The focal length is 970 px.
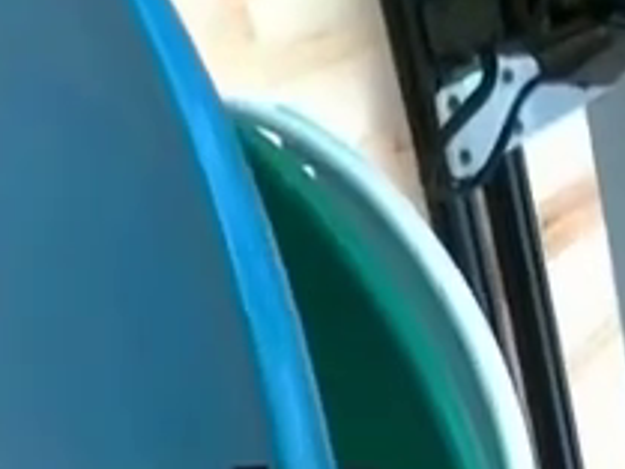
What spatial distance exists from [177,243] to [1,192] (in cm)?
5.2

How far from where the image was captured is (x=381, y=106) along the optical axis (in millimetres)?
540

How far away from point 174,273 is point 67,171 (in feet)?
0.10

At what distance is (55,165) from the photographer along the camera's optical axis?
0.15 metres

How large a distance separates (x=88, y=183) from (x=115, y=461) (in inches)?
1.63

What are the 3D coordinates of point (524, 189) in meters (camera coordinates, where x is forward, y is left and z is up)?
(0.606, -0.125, 0.025)

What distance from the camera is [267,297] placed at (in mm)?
92

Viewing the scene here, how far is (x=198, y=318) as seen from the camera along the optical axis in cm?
12.2

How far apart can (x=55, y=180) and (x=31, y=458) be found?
0.05 m

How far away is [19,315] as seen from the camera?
15.9cm

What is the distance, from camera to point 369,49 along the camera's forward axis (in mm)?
533

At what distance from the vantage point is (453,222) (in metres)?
0.57

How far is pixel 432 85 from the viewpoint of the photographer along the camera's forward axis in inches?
21.30

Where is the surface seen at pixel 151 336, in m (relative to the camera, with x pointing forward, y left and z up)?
(0.131, 0.022, -0.014)

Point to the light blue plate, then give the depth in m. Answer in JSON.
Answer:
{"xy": [7, 300], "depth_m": 0.162}
